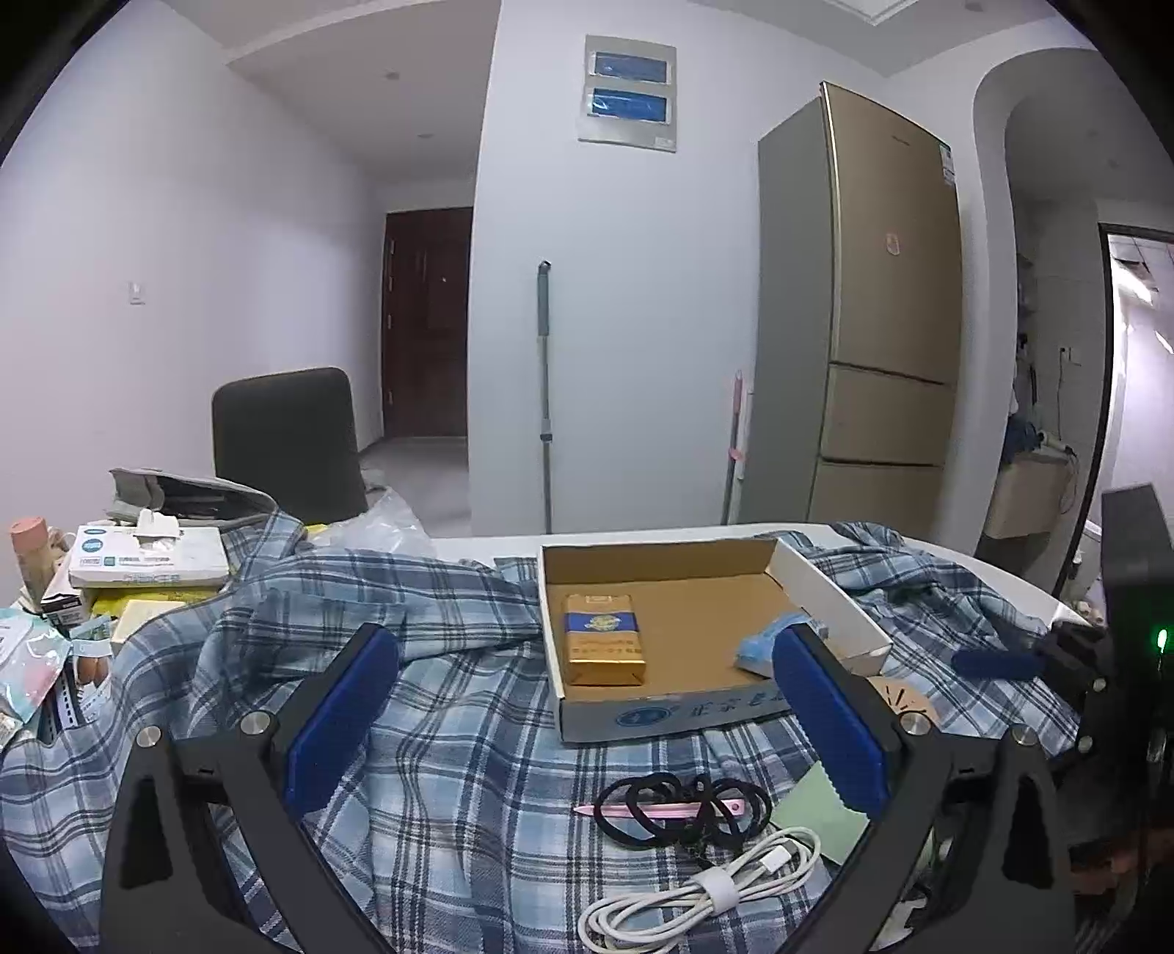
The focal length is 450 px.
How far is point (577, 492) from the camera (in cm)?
151.7
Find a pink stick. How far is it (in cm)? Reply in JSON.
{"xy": [660, 809], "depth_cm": 18.8}
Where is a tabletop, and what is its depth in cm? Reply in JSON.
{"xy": [485, 547], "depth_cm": 48.5}
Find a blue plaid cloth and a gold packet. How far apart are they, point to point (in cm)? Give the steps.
Blue plaid cloth: at (454, 733), depth ≈ 22.6 cm
Gold packet: at (603, 638), depth ≈ 29.9 cm
Difference across the image ≈ 9.6 cm
Depth difference = 29.9 - 22.6 = 7.3 cm
Distance = √(difference across the image² + depth difference²) = √(9.6² + 7.3²) = 12.1 cm
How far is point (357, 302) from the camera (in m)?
3.030
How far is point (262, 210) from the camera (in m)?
1.518
